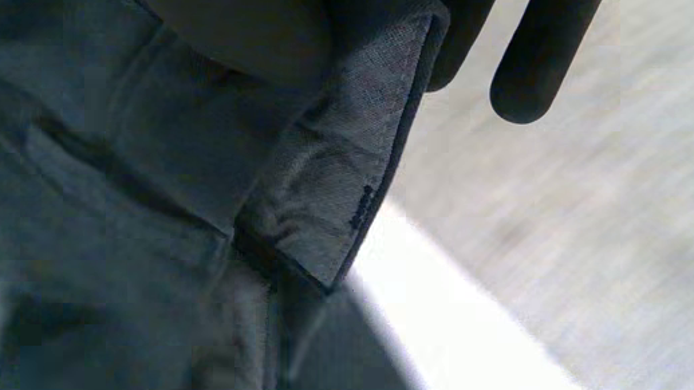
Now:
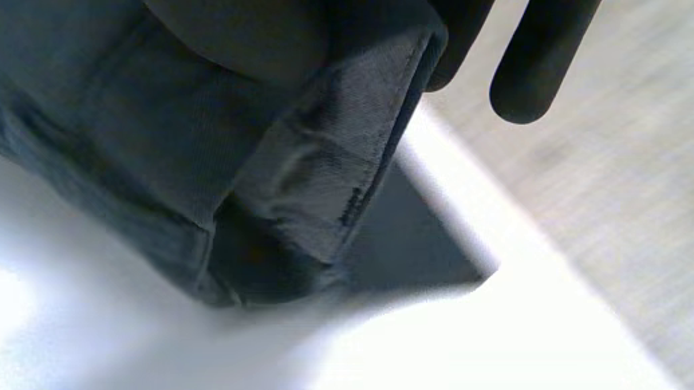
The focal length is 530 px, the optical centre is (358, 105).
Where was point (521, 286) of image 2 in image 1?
[495, 387]
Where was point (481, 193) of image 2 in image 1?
[446, 280]
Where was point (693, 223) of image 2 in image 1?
[664, 296]
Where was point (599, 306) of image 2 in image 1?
out of view
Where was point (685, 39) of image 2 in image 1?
[629, 106]
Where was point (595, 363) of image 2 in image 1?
out of view
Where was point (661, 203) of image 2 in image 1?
[629, 277]
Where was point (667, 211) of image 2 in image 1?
[637, 285]
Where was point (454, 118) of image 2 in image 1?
[410, 202]
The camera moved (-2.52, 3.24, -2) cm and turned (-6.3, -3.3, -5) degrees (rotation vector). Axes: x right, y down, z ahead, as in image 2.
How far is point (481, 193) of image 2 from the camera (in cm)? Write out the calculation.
Match in image 1: (446, 280)
Lens distortion: small
With the camera's turn undone = (446, 280) rotated by (6.3, 3.3, 5) degrees = (462, 227)
Parallax in y = 227 - 193 = 34 px
Pixels from centre = 227 - 105 = 122 px
Depth = (focal length × move down - pixels from centre × move ahead) / parallax = (530 × 3.24 - 122 × (-2)) / 34 = (1717.2 - (-244)) / 34 = 1961.2 / 34 = 57.7 cm
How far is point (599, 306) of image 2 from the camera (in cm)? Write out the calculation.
Match in image 1: out of view, so can't triangulate
Depth by eye ≈ 51.2 cm
